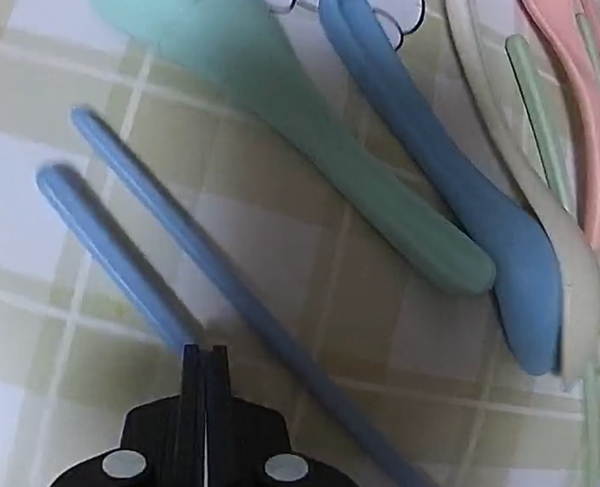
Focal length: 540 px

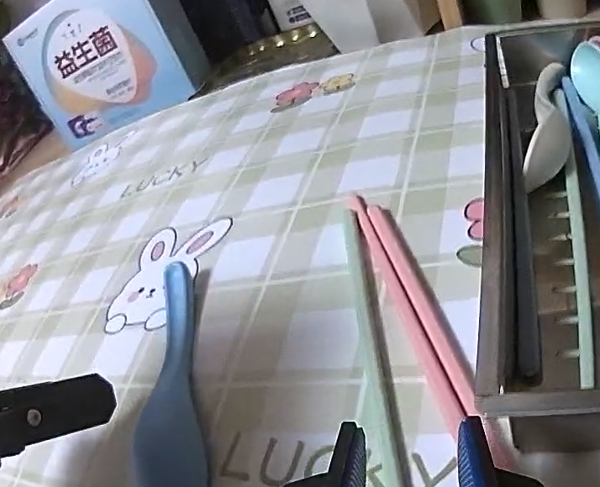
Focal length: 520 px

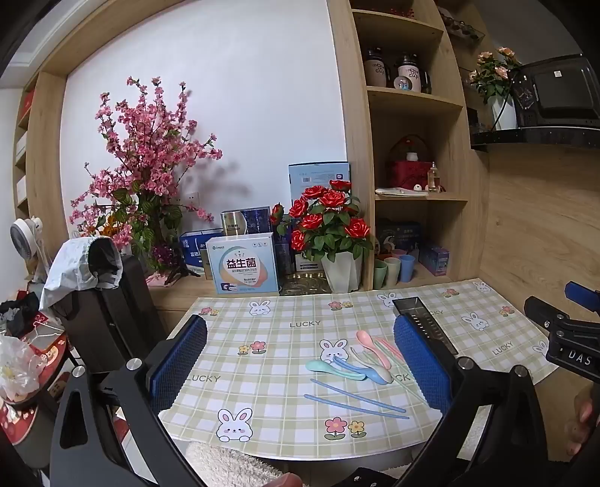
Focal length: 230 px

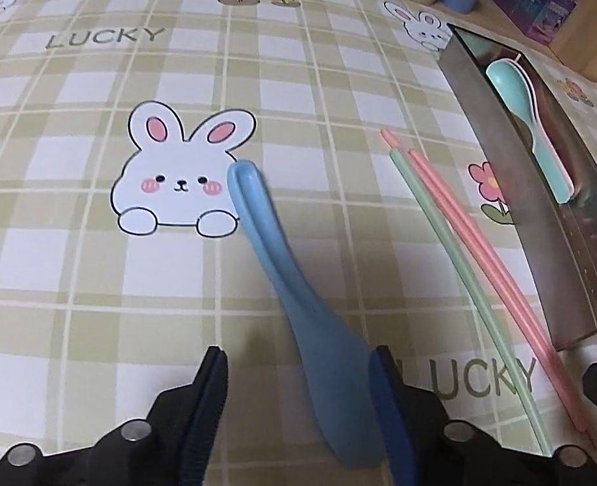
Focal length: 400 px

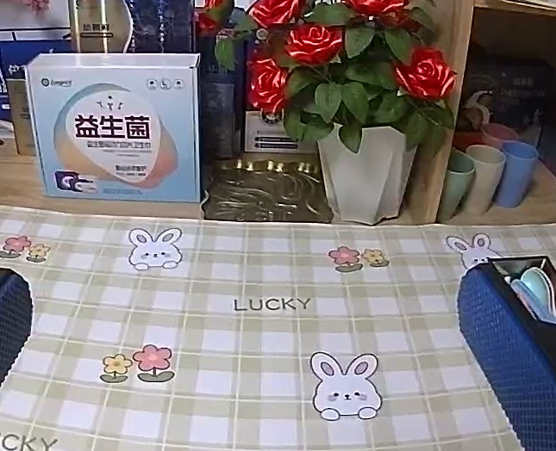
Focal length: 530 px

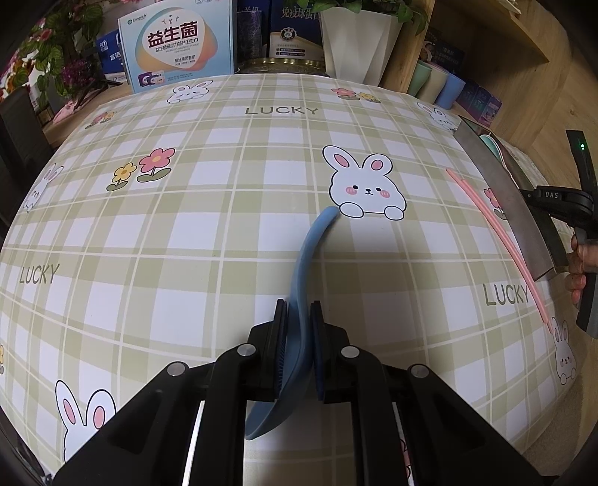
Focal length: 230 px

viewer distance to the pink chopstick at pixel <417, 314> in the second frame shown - 8.1 inches
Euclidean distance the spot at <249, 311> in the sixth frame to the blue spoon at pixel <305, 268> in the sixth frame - 1.6 inches
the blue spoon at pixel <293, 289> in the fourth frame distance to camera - 6.9 inches
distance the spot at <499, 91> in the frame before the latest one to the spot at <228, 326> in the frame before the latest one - 28.5 inches
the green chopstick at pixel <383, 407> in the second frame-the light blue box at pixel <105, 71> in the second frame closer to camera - The green chopstick
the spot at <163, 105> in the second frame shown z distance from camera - 28.0 inches
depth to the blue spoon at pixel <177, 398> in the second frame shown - 8.8 inches
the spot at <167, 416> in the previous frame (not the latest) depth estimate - 19.7 inches
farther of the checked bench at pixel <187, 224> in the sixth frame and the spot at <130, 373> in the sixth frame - The checked bench at pixel <187, 224> in the sixth frame
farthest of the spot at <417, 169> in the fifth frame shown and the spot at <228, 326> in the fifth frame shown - The spot at <417, 169> in the fifth frame shown
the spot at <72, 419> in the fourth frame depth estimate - 5.0 inches
